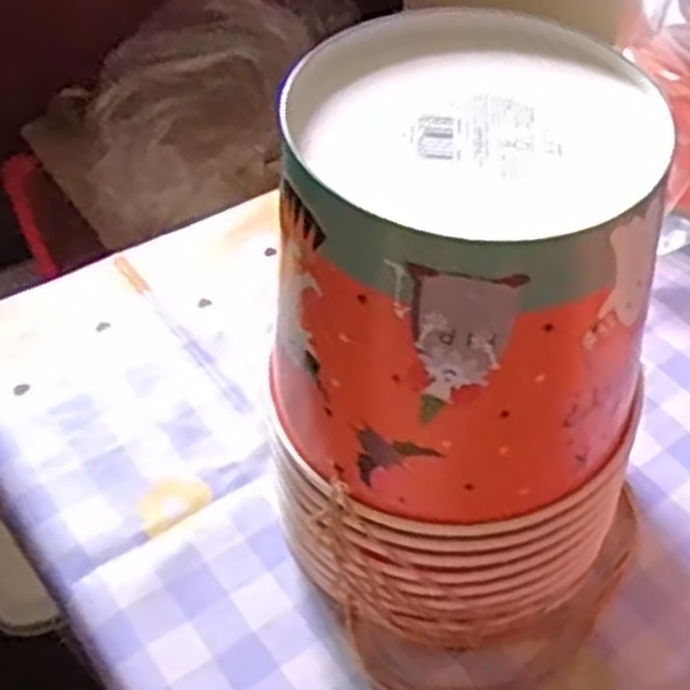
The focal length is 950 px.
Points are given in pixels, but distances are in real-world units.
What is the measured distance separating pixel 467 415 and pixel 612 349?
0.056 meters

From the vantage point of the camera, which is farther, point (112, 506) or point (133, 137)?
point (133, 137)

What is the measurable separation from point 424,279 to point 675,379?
29.5cm

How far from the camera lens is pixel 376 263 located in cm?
29.7

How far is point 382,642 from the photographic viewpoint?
1.381 ft

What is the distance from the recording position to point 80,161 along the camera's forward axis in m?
0.902

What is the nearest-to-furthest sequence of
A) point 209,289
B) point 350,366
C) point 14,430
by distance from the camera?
point 350,366 → point 14,430 → point 209,289

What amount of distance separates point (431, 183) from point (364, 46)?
0.255 ft

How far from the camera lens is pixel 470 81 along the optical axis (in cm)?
34.4

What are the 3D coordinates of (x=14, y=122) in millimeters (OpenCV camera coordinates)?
(-330, -225, 1006)

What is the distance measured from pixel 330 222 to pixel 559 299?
3.00 inches

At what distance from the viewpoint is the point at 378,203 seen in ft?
0.955

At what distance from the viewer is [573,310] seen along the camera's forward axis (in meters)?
0.299

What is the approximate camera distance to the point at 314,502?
1.250ft

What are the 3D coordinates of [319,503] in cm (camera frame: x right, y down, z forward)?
(-0.9, 6.3, 37.9)

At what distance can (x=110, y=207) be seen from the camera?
929mm

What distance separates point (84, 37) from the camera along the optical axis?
39.11 inches

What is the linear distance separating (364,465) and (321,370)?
41mm

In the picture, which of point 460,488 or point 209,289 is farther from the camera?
point 209,289

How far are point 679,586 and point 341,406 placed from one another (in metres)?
0.207

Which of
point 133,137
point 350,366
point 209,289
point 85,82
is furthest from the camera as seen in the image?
point 85,82

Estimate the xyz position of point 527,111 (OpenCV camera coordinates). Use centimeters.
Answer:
(6.5, -8.4, 33.4)

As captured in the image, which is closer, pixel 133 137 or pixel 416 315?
pixel 416 315
